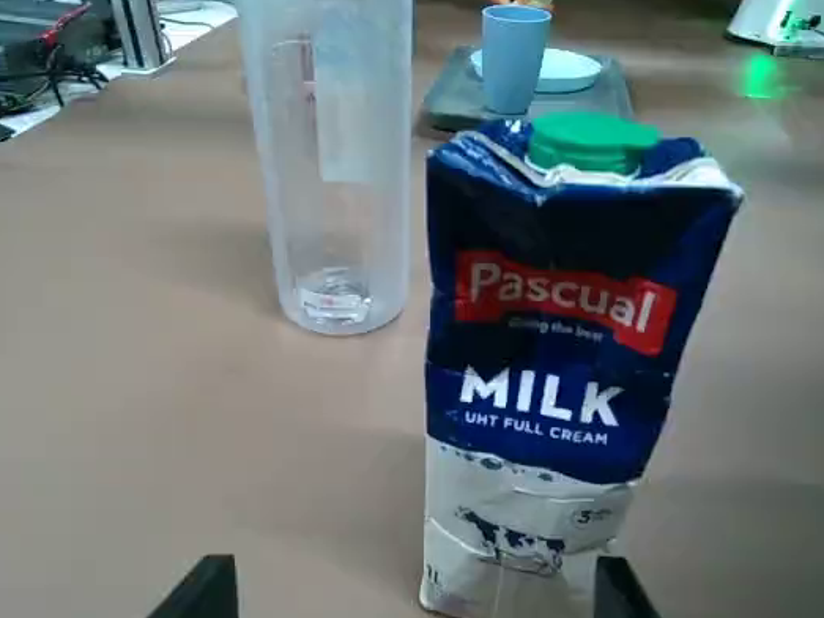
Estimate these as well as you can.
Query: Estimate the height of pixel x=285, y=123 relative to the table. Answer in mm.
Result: 136
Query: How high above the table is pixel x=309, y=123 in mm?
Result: 137
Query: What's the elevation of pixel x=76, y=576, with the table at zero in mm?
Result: 0
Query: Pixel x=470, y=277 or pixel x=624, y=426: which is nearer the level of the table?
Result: pixel x=624, y=426
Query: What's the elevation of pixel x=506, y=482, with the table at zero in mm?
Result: 102
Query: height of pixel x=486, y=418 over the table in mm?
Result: 125
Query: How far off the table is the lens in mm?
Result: 252
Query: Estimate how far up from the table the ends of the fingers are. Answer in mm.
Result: 111
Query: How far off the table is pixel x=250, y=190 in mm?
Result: 0
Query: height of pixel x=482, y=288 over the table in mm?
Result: 166
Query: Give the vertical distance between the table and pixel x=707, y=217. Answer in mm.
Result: 195
